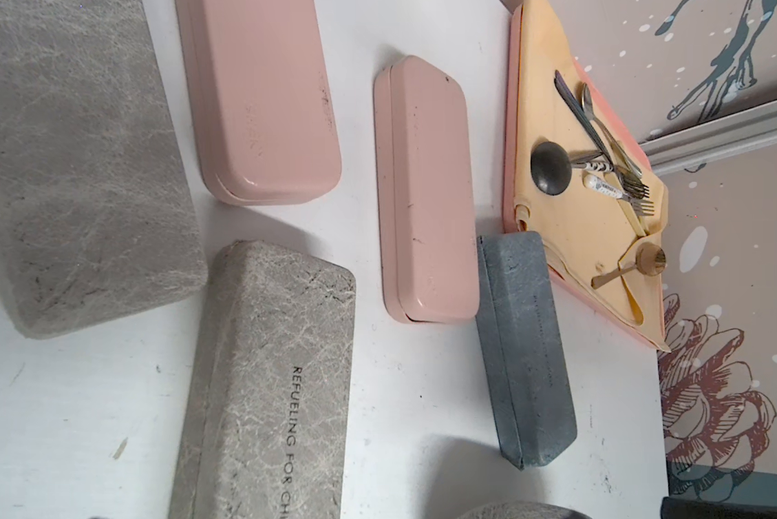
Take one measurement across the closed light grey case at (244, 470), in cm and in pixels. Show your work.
True size ≈ 7.3 cm
Edges: (177, 459), (342, 486)
Size in the image = sqrt((342 - 177)^2 + (486 - 459)^2) = 167 px
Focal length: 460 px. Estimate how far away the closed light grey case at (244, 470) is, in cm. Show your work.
Depth = focal length * true size / size in the image = 460 * 7.3 / 167 = 20.1 cm
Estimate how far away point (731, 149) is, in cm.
65.7
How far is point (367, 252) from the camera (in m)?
0.292
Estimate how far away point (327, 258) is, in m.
0.270
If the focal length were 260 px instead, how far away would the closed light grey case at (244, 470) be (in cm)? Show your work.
Depth = focal length * true size / size in the image = 260 * 7.3 / 167 = 11.4 cm
